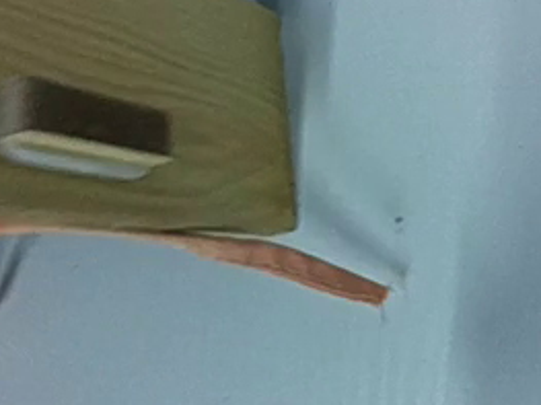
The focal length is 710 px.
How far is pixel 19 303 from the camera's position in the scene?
25.6 cm

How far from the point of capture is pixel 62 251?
0.243 metres

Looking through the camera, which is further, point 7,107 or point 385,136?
point 385,136

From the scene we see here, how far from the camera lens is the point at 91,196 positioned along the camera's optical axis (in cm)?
13.1

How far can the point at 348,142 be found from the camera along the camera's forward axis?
17.8cm

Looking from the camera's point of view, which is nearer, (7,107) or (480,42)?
(7,107)

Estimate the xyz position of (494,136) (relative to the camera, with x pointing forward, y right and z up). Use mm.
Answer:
(156, 51, 15)

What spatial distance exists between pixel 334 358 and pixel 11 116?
0.102m

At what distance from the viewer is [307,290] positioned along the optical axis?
0.182 m

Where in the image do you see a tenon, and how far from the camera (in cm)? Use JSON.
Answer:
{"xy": [77, 128], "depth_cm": 12.0}

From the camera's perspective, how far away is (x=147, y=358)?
0.215m

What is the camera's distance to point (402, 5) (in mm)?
172

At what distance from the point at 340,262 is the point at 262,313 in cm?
2.8

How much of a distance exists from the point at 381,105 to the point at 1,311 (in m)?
0.175

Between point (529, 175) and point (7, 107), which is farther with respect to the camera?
point (529, 175)

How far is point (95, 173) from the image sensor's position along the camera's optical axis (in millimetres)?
132

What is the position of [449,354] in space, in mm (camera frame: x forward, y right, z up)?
(158, 41, -36)

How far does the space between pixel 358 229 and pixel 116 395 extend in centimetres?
10.4
